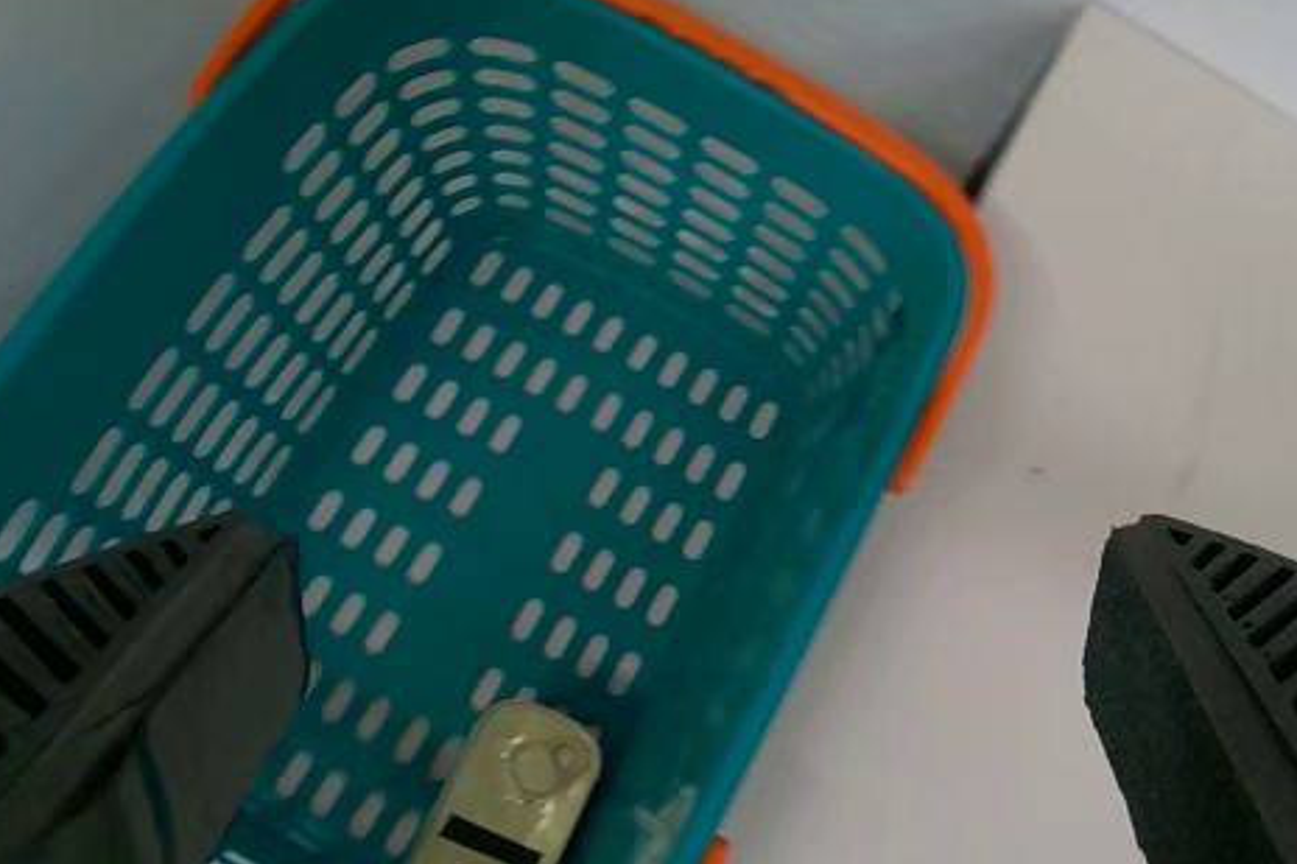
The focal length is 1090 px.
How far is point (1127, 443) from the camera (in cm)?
44.9
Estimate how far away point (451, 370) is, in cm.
55.4
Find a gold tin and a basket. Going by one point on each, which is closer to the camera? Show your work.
Gold tin: at (498, 826), depth ≈ 45.7 cm
Basket: at (294, 465), depth ≈ 50.7 cm
Comparison: 45.7 < 50.7
Closer: gold tin
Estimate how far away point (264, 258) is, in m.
0.42
